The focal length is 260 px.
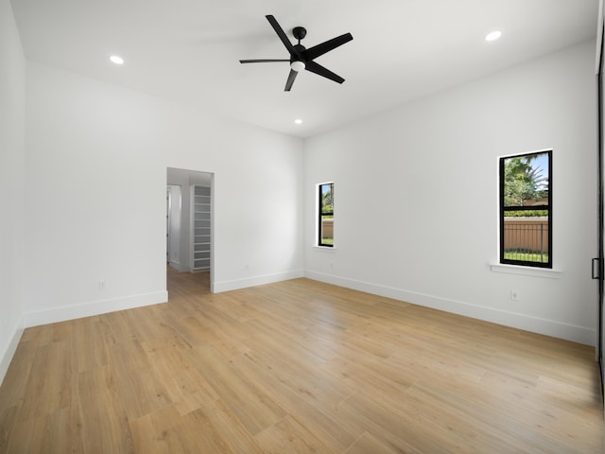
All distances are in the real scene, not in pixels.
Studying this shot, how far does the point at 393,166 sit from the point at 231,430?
4.30 meters

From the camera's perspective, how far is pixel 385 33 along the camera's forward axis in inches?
111

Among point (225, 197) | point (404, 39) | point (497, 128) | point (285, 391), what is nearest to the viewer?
point (285, 391)

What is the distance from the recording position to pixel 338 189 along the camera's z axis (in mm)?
5641

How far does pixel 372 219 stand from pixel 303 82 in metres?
2.62

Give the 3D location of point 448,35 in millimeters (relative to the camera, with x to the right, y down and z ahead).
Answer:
(1566, -2053, 2842)

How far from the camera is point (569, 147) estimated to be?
297 cm

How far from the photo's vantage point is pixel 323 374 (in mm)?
2332

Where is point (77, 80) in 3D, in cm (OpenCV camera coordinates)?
(-311, -202, 366)

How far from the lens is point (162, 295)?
437 centimetres

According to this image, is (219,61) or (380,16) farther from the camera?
(219,61)

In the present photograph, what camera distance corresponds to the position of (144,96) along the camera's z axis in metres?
4.21

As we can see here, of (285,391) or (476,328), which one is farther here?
(476,328)

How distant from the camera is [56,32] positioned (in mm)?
2844

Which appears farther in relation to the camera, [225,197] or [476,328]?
[225,197]

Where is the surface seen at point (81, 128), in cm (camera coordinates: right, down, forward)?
(-308, -138, 370)

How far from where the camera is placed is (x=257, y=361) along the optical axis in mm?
2533

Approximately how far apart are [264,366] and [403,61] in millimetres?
3833

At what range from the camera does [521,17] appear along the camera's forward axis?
259 centimetres

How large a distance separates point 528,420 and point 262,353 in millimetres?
2140

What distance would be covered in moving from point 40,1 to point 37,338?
3.42 m

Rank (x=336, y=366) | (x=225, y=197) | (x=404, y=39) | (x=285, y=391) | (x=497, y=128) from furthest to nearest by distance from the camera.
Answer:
(x=225, y=197) → (x=497, y=128) → (x=404, y=39) → (x=336, y=366) → (x=285, y=391)

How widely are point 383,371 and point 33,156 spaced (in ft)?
15.7
